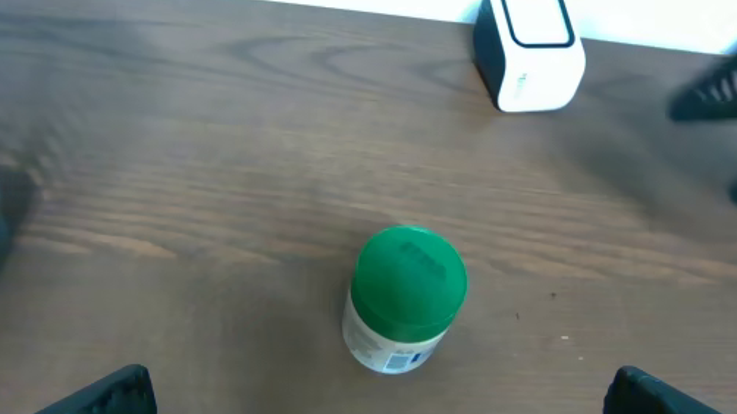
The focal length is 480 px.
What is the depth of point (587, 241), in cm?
41.5
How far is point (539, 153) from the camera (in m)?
0.470
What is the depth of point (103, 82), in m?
0.442
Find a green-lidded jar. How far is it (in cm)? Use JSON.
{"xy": [407, 292], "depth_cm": 26.6}
